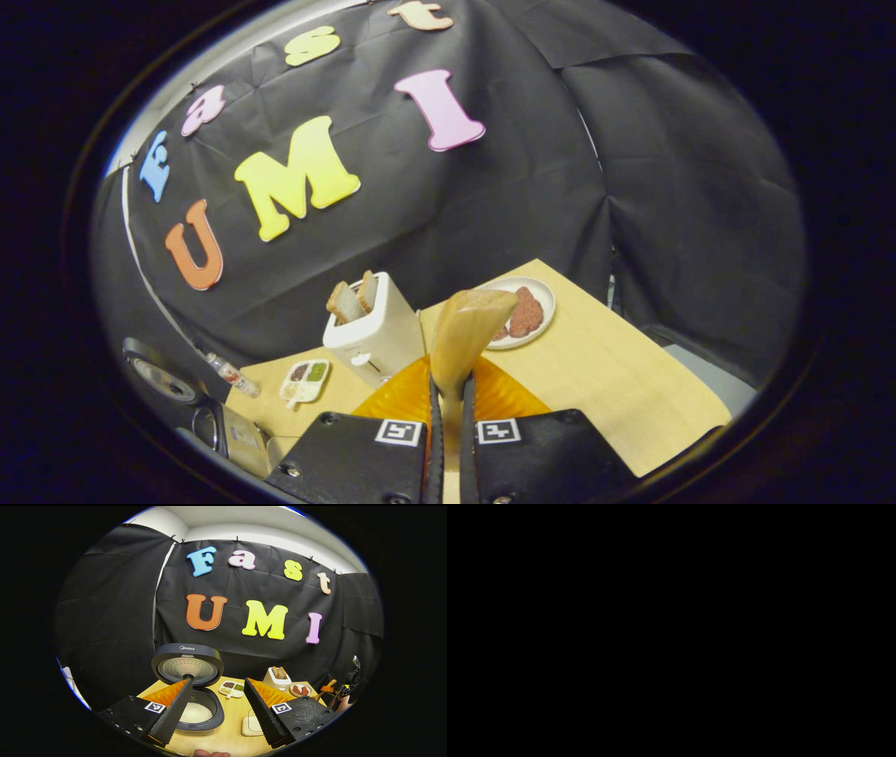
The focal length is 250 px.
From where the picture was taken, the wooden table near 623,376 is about 226 millimetres away.
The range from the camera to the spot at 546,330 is 381 millimetres.
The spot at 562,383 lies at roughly 267 millimetres from the camera.
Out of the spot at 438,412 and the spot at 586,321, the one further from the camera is the spot at 586,321.
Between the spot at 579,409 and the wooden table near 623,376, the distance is 83 millimetres.
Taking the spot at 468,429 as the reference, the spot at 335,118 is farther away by 473 millimetres.
